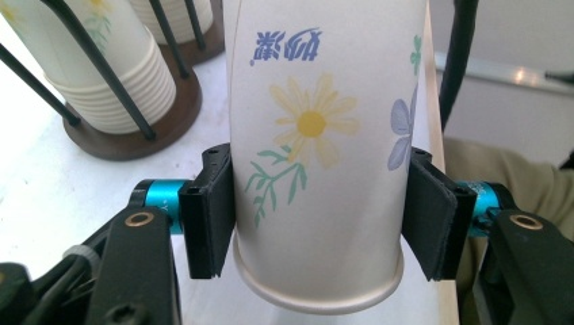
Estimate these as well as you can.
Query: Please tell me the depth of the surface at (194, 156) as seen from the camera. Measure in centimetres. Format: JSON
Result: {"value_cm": 22.1}
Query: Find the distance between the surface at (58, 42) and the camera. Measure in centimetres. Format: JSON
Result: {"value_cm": 15.6}
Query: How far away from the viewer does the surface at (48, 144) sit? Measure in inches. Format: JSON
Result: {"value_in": 9.1}
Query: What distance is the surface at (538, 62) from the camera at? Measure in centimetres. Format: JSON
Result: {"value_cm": 107.3}
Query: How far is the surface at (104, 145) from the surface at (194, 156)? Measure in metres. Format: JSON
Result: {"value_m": 0.065}
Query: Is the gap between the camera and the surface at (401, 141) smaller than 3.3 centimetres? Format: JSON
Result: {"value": false}
